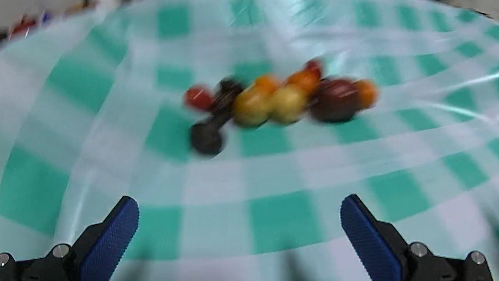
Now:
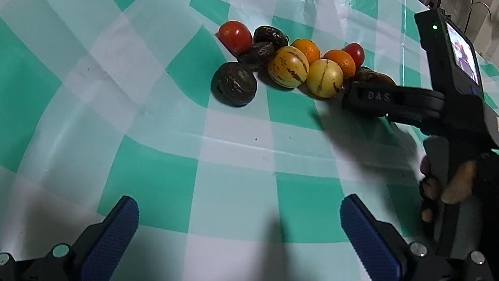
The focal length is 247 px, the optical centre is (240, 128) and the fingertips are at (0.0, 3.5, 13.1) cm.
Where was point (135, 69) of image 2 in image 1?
[119, 151]
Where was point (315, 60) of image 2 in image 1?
[275, 90]
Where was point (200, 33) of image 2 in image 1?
[165, 106]
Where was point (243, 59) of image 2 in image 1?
[211, 114]
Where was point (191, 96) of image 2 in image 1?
[172, 156]
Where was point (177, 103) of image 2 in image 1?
[162, 165]
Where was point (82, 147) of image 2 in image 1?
[95, 212]
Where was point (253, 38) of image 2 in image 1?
[214, 93]
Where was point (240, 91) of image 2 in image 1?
[210, 143]
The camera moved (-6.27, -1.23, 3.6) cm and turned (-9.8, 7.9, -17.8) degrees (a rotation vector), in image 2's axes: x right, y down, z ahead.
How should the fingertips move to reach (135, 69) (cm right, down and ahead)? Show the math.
In image 1: (119, 151)
Lens distortion: too large to triangulate
Depth by eye ≈ 15.0 cm
Right of the camera ≈ -7.0 cm
Down from the camera ≈ -4.0 cm
Offset = (right, down, depth) − fingertips = (-7.0, -4.0, 15.0) − (0.0, 3.5, 13.1) = (-7.0, -7.5, 1.9) cm
Would the fingertips close on that exact spot? no
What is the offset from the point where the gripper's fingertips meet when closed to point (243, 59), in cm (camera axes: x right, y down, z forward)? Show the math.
In image 1: (211, 114)
Lens distortion: small
With the camera's turn undone = (211, 114) rotated by (9.8, -7.9, 17.8) degrees = (188, 56)
Parallax in x = 188 − 243 = -55 px
Pixels from centre = 188 − 240 = -52 px
Depth = (focal length × move right − pixels from centre × move ahead) ÷ parallax = (247 × (-6.27) − (-52) × 3.6) ÷ (-55) = (-1548.69 − (-187.2)) ÷ (-55) = -1361.49 ÷ (-55) = 24.8 cm
Right of the camera ≈ 0.3 cm
Down from the camera ≈ -7.1 cm
Offset = (right, down, depth) − fingertips = (0.3, -7.1, 24.8) − (0.0, 3.5, 13.1) = (0.3, -10.6, 11.7) cm
Would the fingertips close on that exact spot? no
